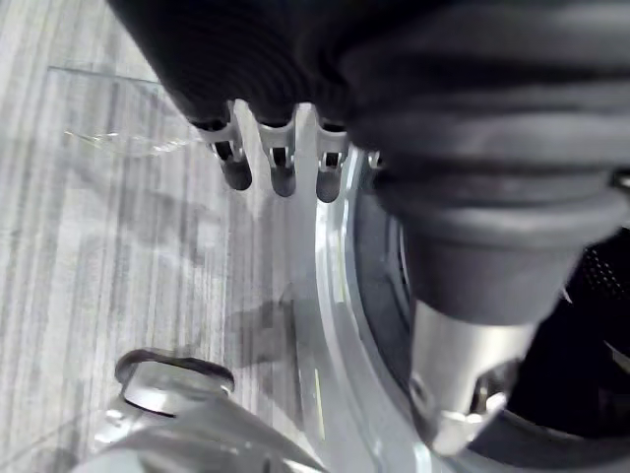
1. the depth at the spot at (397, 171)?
53 millimeters
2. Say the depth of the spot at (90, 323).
495 millimeters
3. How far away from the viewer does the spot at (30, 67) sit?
553 millimeters
